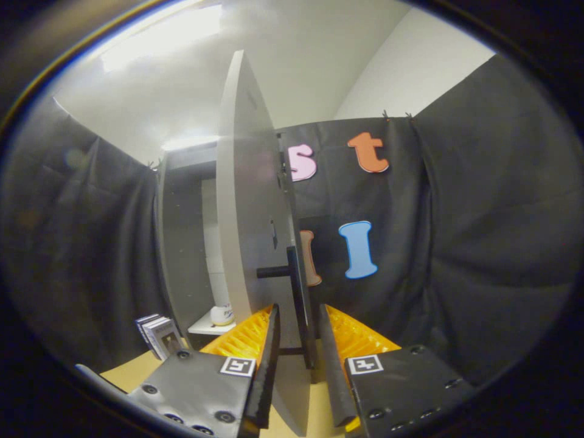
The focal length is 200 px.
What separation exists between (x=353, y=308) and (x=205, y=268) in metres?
0.691

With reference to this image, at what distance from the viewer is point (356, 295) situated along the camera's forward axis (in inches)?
32.70

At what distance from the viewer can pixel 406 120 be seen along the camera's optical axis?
81.7 centimetres

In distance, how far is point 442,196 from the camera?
2.222 ft

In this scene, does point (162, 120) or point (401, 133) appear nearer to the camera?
point (401, 133)

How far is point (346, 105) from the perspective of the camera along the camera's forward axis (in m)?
1.676

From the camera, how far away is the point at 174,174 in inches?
21.15

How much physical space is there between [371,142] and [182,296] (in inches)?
41.80

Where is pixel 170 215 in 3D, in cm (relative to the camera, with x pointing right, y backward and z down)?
(-35.0, -49.9, -1.5)

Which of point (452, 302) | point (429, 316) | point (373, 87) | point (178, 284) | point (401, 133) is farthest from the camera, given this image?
point (373, 87)

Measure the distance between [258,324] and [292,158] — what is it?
3.104 ft

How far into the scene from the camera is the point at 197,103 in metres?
1.466

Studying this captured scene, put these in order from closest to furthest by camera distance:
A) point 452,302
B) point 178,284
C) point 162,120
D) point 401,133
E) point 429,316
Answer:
point 178,284
point 452,302
point 429,316
point 401,133
point 162,120

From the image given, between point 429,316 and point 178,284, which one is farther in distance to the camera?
point 429,316

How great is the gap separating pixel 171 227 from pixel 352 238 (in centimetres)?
71.8

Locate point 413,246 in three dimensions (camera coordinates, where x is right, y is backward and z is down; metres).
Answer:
(0.539, -0.763, 0.137)

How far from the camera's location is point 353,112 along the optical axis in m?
1.559

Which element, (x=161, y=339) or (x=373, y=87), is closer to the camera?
(x=161, y=339)

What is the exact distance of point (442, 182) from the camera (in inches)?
26.26

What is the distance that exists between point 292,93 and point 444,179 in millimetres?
1664

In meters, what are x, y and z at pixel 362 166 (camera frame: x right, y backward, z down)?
(0.325, -0.864, -0.282)

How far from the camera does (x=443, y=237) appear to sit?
2.214 ft

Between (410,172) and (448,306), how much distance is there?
0.732m
